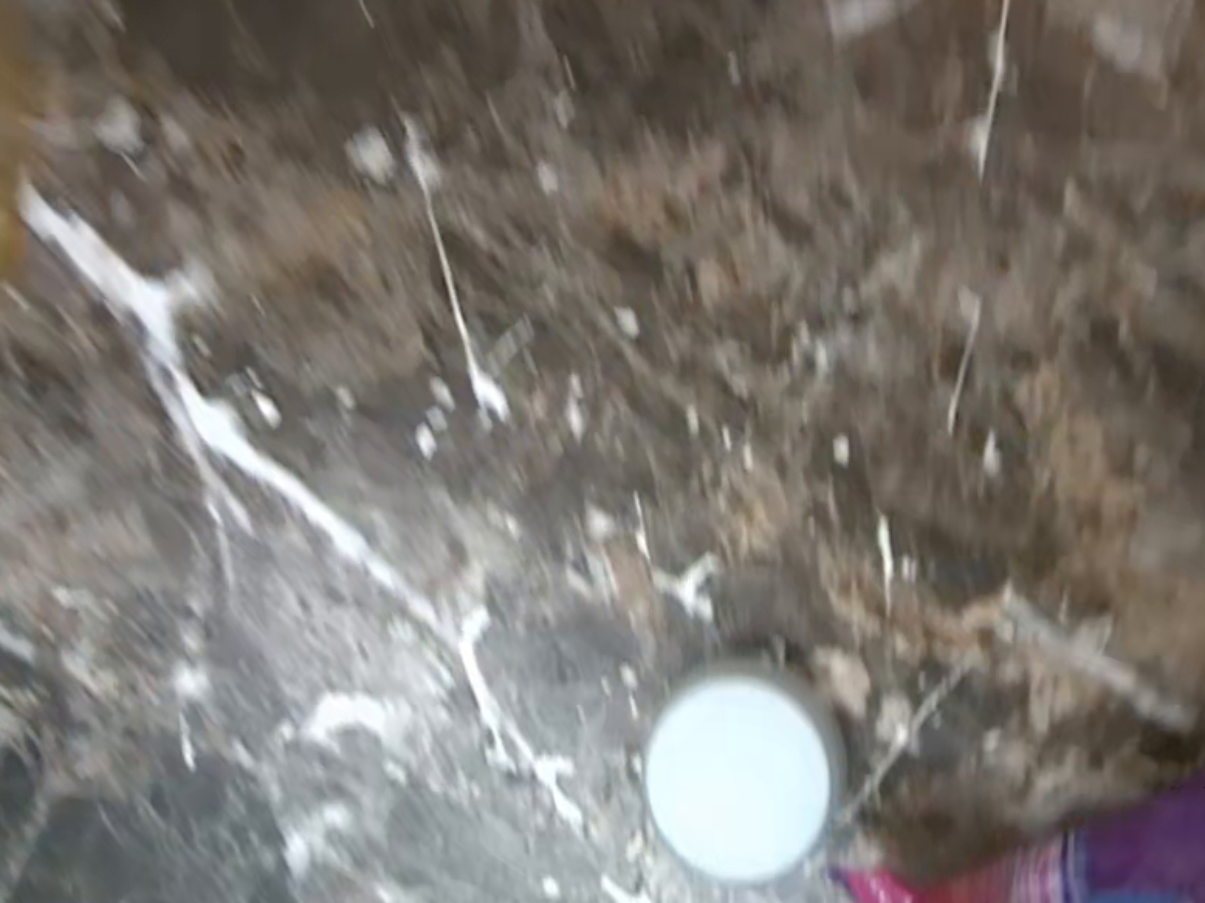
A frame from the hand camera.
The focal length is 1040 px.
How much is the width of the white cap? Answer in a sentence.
My estimate is 37mm.
